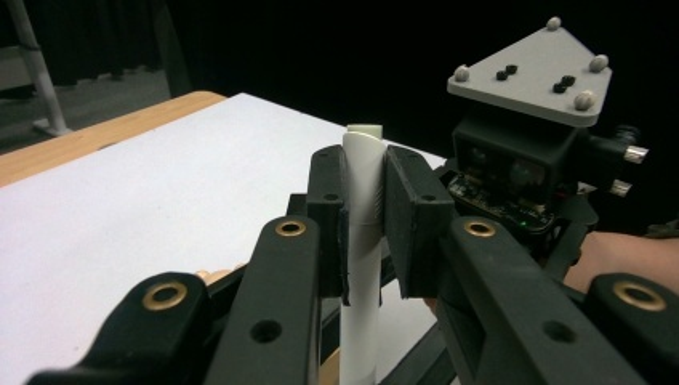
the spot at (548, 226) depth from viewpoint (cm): 14.9
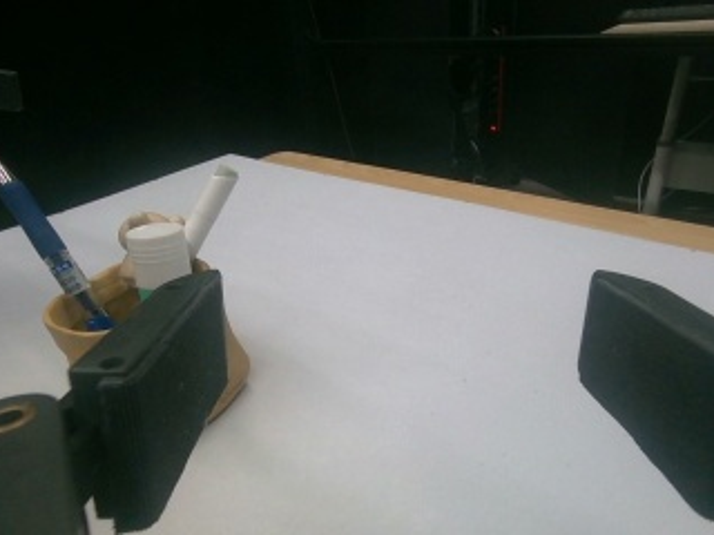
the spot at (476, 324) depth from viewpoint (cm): 31.7
